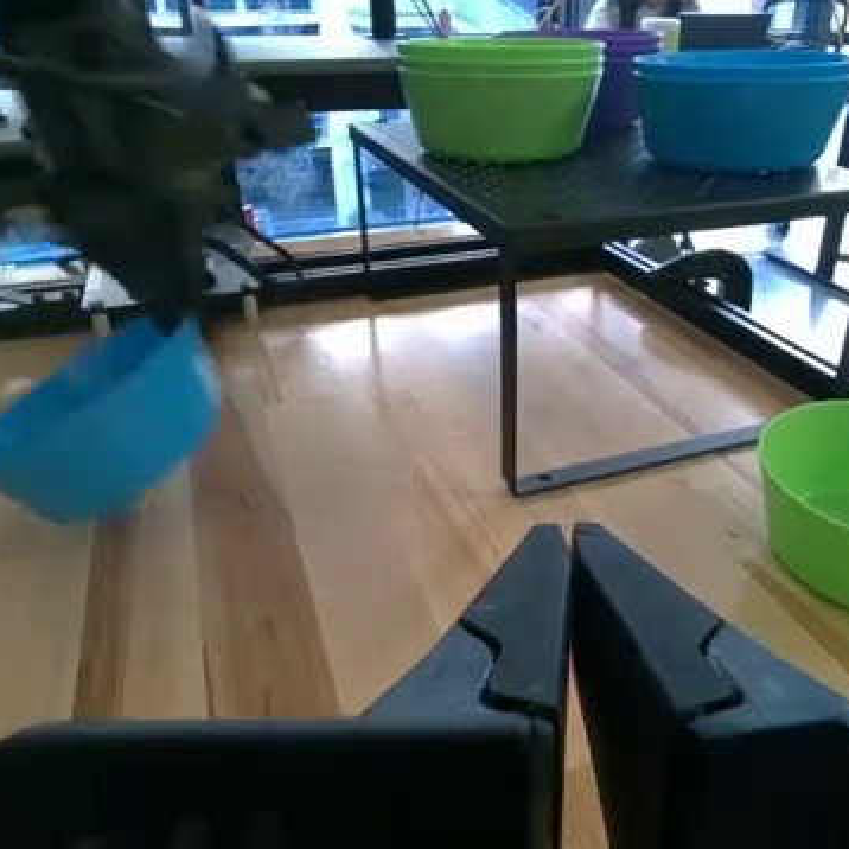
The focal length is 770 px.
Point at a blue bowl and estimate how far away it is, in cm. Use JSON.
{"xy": [88, 442], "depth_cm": 31.4}
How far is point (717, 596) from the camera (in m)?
0.323
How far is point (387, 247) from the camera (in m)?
0.697
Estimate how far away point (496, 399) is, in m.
0.481
